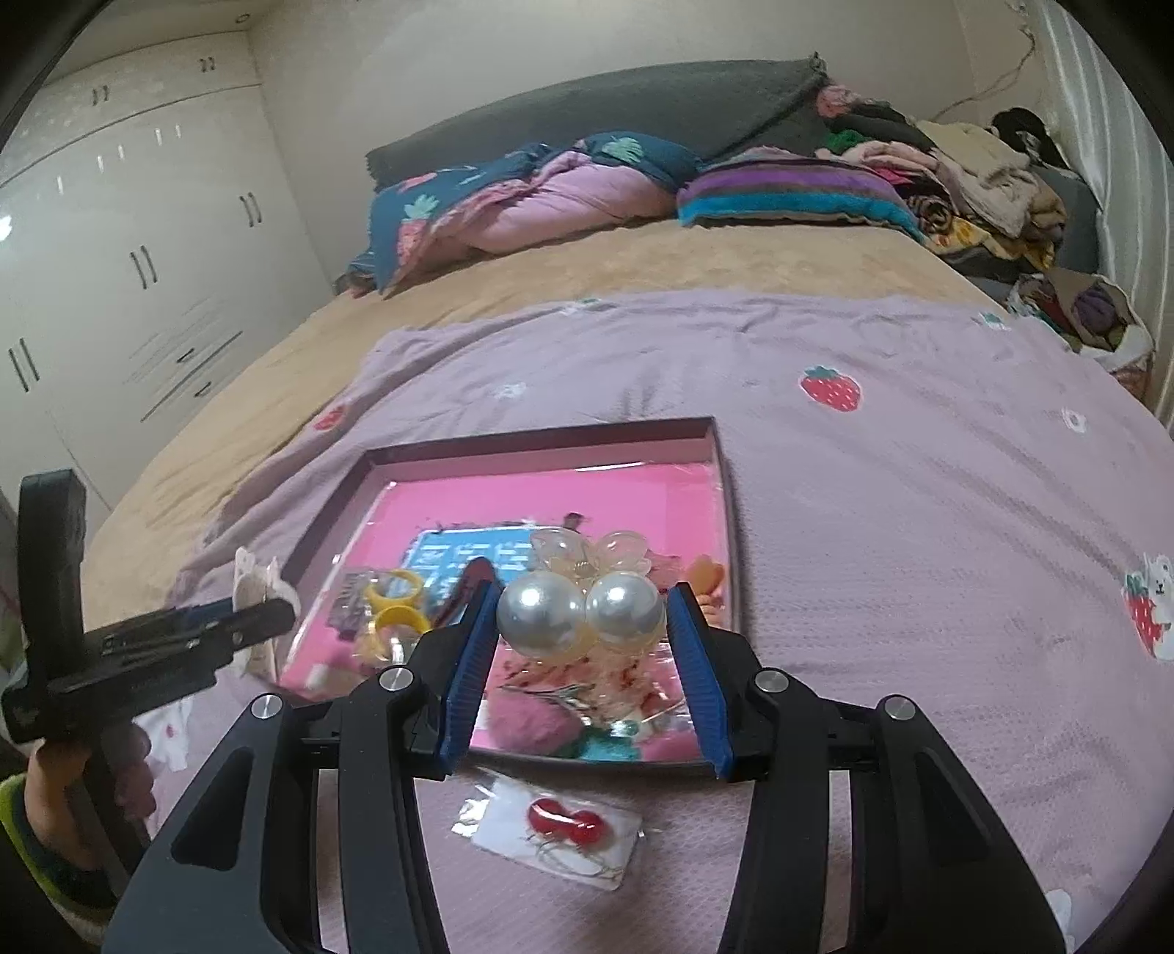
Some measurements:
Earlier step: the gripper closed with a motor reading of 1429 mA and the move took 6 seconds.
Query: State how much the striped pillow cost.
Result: Can't tell from the photo.
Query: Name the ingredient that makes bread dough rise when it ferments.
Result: Yeast
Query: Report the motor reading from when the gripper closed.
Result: 1429 mA
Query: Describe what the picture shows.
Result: A black and blue gripper holds a pearl ornament over a pink-lined box of small accessories on a bed, with bedding, piled clothes and white wardrobes behind.
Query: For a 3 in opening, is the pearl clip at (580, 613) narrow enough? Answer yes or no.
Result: Yes
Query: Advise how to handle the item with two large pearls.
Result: Hold it gently by the pearls so the delicate clear petals don't bend or snap.
